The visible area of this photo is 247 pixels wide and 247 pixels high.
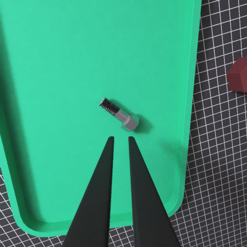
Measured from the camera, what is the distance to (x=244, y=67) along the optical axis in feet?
0.586

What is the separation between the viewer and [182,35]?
17.7cm

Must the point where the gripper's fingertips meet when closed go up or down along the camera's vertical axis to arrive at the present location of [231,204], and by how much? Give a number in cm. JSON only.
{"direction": "down", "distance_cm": 11.5}

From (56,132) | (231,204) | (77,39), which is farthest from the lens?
(231,204)

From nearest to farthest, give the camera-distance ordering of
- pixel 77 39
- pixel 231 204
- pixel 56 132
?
pixel 77 39 → pixel 56 132 → pixel 231 204

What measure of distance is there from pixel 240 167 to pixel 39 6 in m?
0.314

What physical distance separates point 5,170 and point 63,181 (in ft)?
0.205

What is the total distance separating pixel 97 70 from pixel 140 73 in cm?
4.6

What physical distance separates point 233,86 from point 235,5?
8.7 cm

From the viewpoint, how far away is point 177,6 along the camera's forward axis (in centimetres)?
16.9

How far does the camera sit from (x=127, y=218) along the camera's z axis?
0.221m

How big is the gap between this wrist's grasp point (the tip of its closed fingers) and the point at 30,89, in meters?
0.109

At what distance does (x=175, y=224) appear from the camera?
25.4 centimetres

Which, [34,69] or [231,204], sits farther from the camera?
[231,204]

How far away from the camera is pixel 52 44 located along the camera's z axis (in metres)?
0.162

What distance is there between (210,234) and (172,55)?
0.285m

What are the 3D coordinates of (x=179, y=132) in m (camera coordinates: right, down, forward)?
(0.069, 0.011, 0.202)

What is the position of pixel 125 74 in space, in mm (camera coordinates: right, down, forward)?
(2, -53, 180)

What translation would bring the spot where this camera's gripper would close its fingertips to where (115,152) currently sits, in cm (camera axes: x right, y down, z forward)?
(-0.8, 2.3, 6.1)

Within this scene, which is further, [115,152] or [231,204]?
[231,204]

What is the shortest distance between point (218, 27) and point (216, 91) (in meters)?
0.070

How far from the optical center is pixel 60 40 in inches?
6.39

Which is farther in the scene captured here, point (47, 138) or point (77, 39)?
point (47, 138)

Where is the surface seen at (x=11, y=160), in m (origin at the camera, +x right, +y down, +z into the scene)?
(-0.123, 0.041, 0.183)

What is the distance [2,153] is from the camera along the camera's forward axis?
0.558 feet

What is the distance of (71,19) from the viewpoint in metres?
0.159
